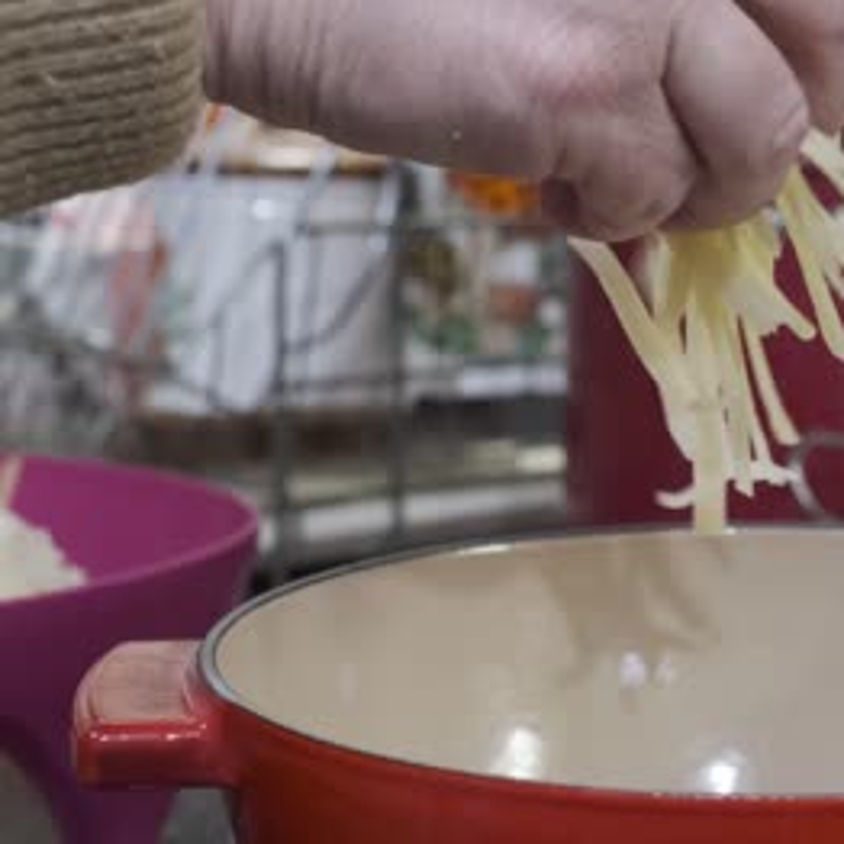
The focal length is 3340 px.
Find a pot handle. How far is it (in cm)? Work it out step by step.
Location: (146, 723)
Edges: (95, 668), (207, 784)
Size in pixels = sqrt((207 - 95)^2 + (784 - 668)^2) = 161 px
Actual size ≈ 3.1 cm
Depth = focal length * actual size / size in pixels = 3340 * 3.1 / 161 = 64.3 cm
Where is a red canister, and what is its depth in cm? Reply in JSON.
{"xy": [803, 378], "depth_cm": 105.2}
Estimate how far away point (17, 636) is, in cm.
74.2
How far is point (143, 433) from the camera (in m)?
1.270
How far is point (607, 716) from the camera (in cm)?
76.5
